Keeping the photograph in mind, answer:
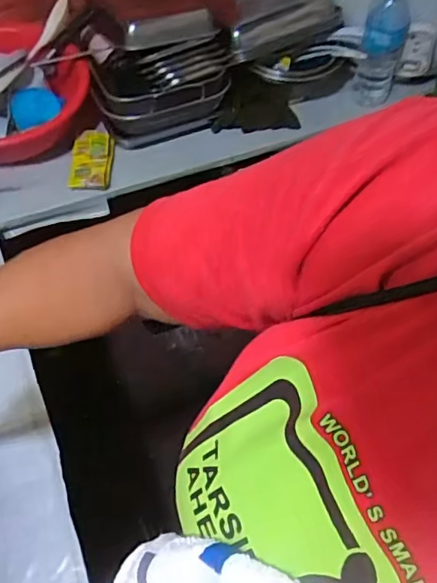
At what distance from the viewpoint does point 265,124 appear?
117.8 centimetres

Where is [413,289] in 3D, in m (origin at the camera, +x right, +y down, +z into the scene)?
(0.080, 0.000, 0.213)

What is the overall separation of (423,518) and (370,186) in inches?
5.50

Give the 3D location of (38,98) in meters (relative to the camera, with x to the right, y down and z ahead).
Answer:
(-0.346, -0.369, 1.034)

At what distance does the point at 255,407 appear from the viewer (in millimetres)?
267

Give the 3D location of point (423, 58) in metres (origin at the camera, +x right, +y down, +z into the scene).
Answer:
(0.450, -0.507, 1.179)

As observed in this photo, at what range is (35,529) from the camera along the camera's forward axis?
68.5cm

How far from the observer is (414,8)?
42.86 inches

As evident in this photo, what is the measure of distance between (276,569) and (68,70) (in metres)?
1.094

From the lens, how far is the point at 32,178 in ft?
3.407

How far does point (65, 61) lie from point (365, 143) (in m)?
1.009

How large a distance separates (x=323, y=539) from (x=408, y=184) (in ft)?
0.528

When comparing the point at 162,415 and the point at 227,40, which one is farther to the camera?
the point at 227,40

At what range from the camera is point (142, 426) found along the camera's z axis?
0.682 m

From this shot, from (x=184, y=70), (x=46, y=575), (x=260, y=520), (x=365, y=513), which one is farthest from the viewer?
(x=184, y=70)

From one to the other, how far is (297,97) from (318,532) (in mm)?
1101

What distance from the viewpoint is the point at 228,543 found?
0.846 feet

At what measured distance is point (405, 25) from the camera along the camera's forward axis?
1.099 metres

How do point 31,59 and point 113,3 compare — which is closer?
point 31,59

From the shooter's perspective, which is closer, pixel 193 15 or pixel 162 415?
pixel 162 415

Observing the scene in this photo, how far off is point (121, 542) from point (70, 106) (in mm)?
776

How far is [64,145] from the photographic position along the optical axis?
106.9 cm

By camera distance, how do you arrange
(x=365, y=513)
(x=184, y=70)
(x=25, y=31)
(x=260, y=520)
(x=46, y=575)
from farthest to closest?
(x=25, y=31) → (x=184, y=70) → (x=46, y=575) → (x=260, y=520) → (x=365, y=513)
